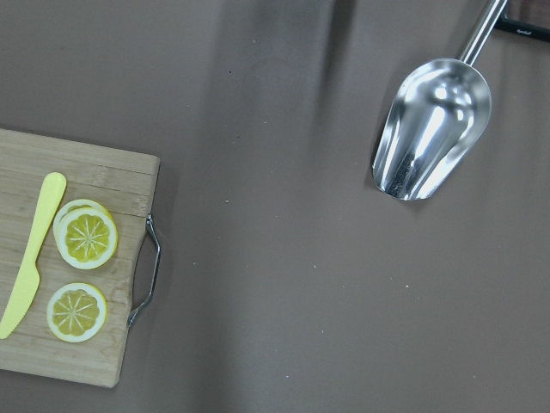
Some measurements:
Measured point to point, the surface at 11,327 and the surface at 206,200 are 23 cm apart.
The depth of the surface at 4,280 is 40 cm.
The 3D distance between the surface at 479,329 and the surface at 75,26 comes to 54 cm.
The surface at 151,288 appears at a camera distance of 41 cm.
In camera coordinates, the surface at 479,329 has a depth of 41 cm.
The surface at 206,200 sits 42 cm from the camera.
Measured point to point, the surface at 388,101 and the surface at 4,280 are 44 cm apart.
